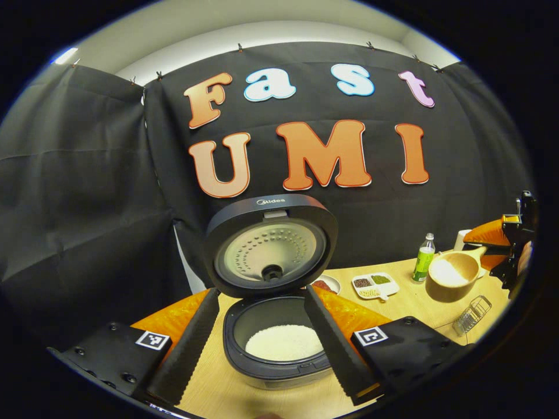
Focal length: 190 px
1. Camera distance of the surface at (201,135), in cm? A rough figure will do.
77 centimetres
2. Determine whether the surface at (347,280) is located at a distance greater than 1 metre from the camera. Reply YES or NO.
NO
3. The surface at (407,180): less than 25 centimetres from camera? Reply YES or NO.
NO
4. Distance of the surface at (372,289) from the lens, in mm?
543 millimetres
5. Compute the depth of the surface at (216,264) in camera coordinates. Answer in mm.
296 millimetres
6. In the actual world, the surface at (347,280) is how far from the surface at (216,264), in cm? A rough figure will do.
56 centimetres
